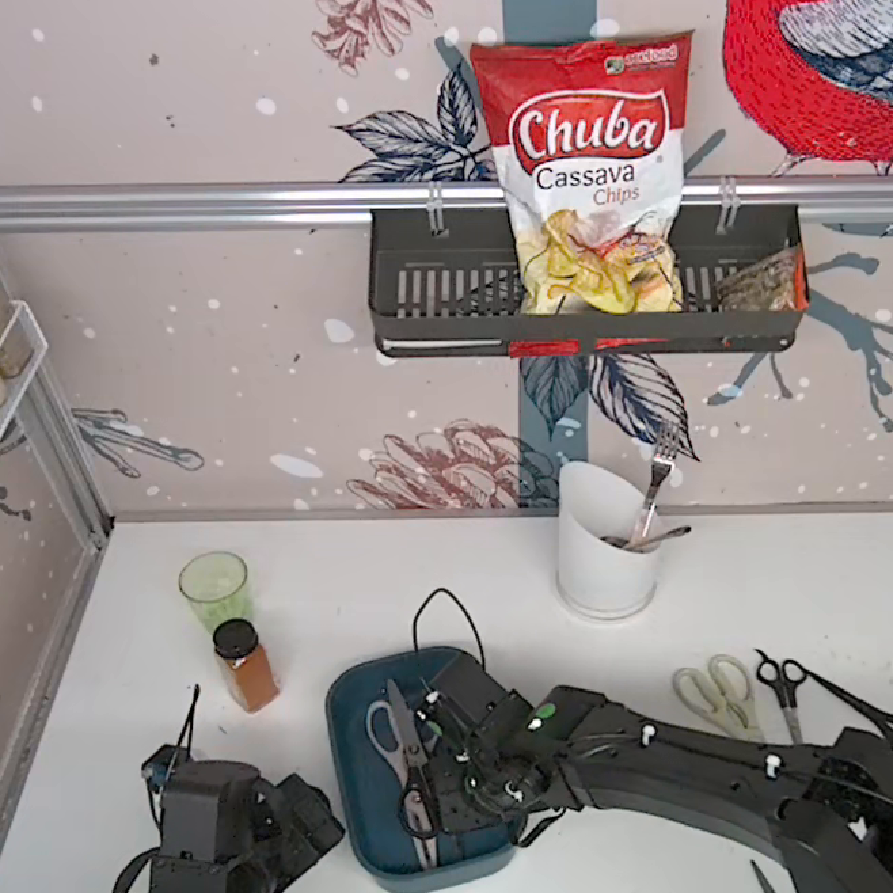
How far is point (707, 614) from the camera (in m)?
1.15
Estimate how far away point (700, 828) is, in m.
0.63
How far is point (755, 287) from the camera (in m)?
0.90
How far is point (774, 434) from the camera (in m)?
1.22
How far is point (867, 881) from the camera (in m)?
0.54
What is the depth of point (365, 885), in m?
0.92
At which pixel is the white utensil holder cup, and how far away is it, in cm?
(607, 567), 106.0 cm
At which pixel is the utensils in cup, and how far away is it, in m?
(664, 439), 1.218 m
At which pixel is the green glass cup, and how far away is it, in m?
(216, 584), 1.115 m
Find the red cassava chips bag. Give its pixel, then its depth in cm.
(589, 168), 83.5 cm
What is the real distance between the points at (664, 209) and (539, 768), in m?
0.51
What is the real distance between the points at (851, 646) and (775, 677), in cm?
10.0
